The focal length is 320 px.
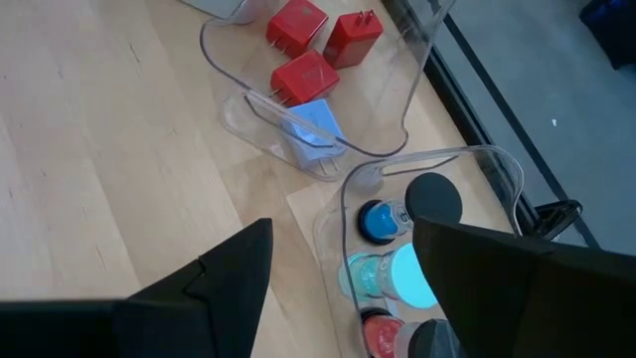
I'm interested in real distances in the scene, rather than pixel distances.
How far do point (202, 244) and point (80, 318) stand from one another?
26.0cm

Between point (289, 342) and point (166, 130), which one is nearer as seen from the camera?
point (289, 342)

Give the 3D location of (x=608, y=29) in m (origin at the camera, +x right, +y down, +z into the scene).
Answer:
(1.869, -0.950, 2.057)

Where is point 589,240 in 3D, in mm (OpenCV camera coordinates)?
(1334, 302, 1565)

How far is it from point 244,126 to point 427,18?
292 millimetres

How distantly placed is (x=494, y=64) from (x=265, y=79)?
1.819 m

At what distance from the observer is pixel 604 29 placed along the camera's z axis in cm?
207.0

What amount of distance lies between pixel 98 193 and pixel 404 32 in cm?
39.4

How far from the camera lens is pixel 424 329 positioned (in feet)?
0.682

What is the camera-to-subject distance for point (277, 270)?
0.292 meters

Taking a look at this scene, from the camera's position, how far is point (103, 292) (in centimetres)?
25.0

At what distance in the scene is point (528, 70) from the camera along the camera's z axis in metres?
1.826

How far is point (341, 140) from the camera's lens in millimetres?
236

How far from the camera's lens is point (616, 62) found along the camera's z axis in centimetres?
208.3

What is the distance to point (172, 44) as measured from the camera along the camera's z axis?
0.329 m

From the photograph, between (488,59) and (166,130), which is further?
(488,59)

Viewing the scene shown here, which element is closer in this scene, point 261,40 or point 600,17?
point 261,40
